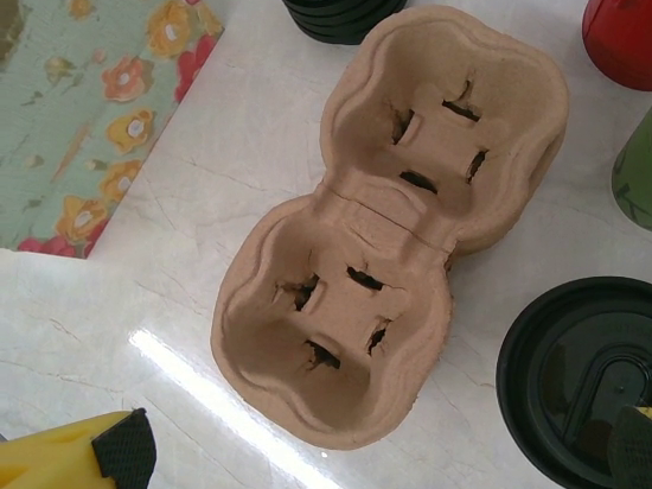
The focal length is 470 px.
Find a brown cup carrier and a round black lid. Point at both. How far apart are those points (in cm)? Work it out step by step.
Brown cup carrier: pixel (443, 124), depth ≈ 25.7 cm
Round black lid: pixel (601, 345), depth ≈ 17.9 cm
Gap in the image plane ≈ 11.9 cm
Depth gap = 25.7 - 17.9 = 7.8 cm
Straight-line distance = √(gap in the image plane² + depth gap²) = √(11.9² + 7.8²) = 14.2 cm
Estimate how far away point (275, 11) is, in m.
0.353
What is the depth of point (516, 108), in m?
0.235
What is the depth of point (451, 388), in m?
0.302
